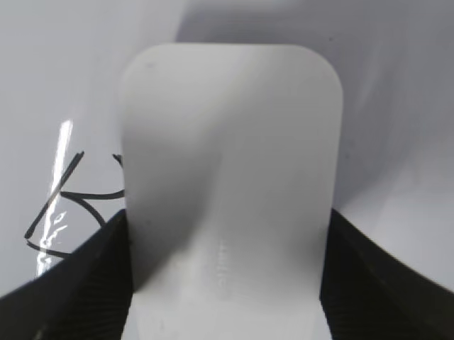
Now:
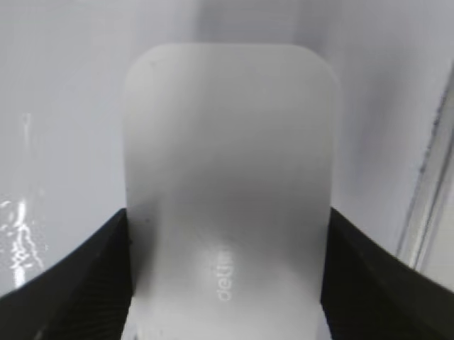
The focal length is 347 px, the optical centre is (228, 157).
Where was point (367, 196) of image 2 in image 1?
out of view
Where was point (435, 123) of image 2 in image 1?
out of view
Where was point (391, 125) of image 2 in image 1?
out of view
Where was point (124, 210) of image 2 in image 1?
on the gripper
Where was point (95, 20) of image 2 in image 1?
out of view
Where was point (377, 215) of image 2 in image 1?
out of view
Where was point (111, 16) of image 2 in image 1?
out of view
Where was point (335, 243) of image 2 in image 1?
on the gripper
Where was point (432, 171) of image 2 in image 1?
out of view
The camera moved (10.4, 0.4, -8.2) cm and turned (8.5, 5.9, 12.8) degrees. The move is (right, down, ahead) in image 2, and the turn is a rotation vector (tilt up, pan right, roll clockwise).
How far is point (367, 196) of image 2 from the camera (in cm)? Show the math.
Match in image 1: out of view, so can't triangulate
Depth by eye ≈ 21.6 cm
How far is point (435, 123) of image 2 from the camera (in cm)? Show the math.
Match in image 1: out of view, so can't triangulate
Depth by eye ≈ 20.8 cm
